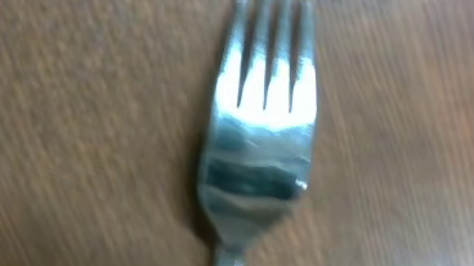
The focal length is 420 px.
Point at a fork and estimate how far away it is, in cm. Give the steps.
Location: (254, 168)
Edge pixels: (198, 183), (299, 195)
Span in the image = √((299 - 198)² + (195 - 183)²) = 102 px
Actual span ≈ 2.7 cm
Depth = focal length × actual span / span in the image = 420 × 2.7 / 102 = 11.1 cm
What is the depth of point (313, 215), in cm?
12.8
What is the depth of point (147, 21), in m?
0.113
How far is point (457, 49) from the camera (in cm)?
11.6
